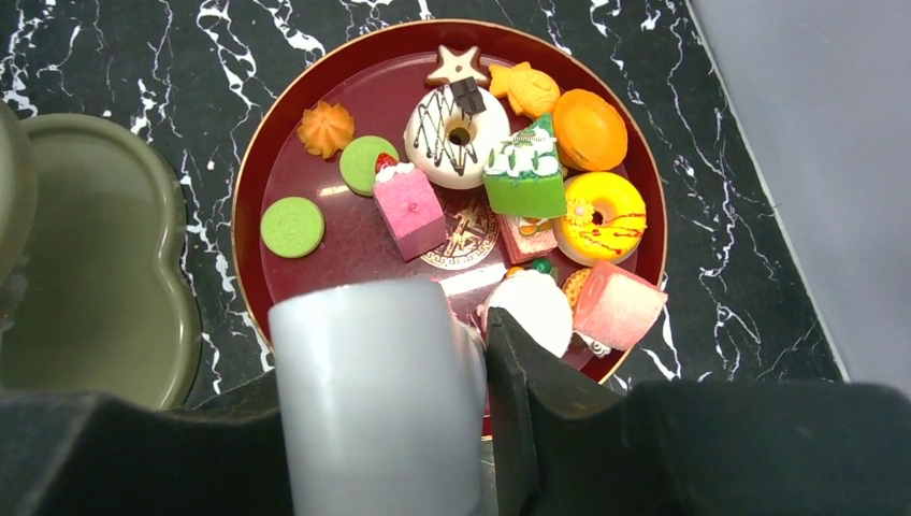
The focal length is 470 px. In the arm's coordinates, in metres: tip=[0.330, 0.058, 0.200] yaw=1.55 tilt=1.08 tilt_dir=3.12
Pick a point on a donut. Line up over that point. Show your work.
Donut: at (598, 228)
Going straight down, the gripper lands at: (431, 317)
Error right in the picture ≈ 0.107 m
Error up in the picture ≈ 0.074 m
Picture right, in the arm's axes = (cos(yaw), sin(yaw)) = (cos(1.55), sin(1.55)) = (0.021, 1.000)
Picture up, in the arm's axes = (-sin(yaw), cos(yaw)) = (-1.000, 0.021)
Move = error right × picture right + error up × picture up = 0.107 × (0.021, 1.000) + 0.074 × (-1.000, 0.021) = (-0.072, 0.109) m
New position = tip + move = (0.330, 0.058) + (-0.072, 0.109) = (0.258, 0.167) m
Length of the move = √((-0.072)² + 0.109²) = 0.131 m
Lined up before the move (within 0.02 m)? 0.131 ≥ 0.02, so no
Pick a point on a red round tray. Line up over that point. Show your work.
Red round tray: at (369, 75)
Going straight down, the gripper lands at: (431, 317)
Error right in the picture ≈ -0.056 m
Error up in the picture ≈ 0.204 m
Picture right, in the arm's axes = (cos(yaw), sin(yaw)) = (cos(1.55), sin(1.55)) = (0.021, 1.000)
Picture up, in the arm's axes = (-sin(yaw), cos(yaw)) = (-1.000, 0.021)
Move = error right × picture right + error up × picture up = -0.056 × (0.021, 1.000) + 0.204 × (-1.000, 0.021) = (-0.205, -0.052) m
New position = tip + move = (0.330, 0.058) + (-0.205, -0.052) = (0.125, 0.006) m
Length of the move = √((-0.205)² + (-0.052)²) = 0.211 m
Lined up before the move (within 0.02 m)? 0.211 ≥ 0.02, so no
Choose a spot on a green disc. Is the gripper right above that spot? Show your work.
Green disc: at (292, 226)
Going straight down, the gripper lands at: (431, 317)
Error right in the picture ≈ -0.105 m
Error up in the picture ≈ 0.081 m
Picture right, in the arm's axes = (cos(yaw), sin(yaw)) = (cos(1.55), sin(1.55)) = (0.021, 1.000)
Picture up, in the arm's axes = (-sin(yaw), cos(yaw)) = (-1.000, 0.021)
Move = error right × picture right + error up × picture up = -0.105 × (0.021, 1.000) + 0.081 × (-1.000, 0.021) = (-0.083, -0.103) m
New position = tip + move = (0.330, 0.058) + (-0.083, -0.103) = (0.247, -0.045) m
Length of the move = √((-0.083)² + (-0.103)²) = 0.132 m
Lined up (within 0.02 m)? 0.132 ≥ 0.02, so no
